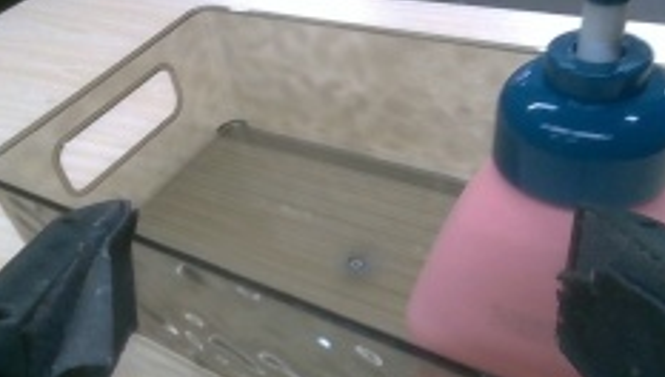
Report the depth value at the bottle at (500, 281). Give it in mm. A rough figure will do.
Answer: 143
Report the depth value at the point at (509, 324). Give it in mm. A rough figure will do.
Answer: 144
Report the depth value at the point at (512, 104). Give it in mm. A rough figure will do.
Answer: 134
Report the depth value at the point at (95, 278). Give it in mm. A rough figure will do.
Answer: 80
Report the depth value at the point at (460, 138). Give it in mm. A rough figure will do.
Answer: 304
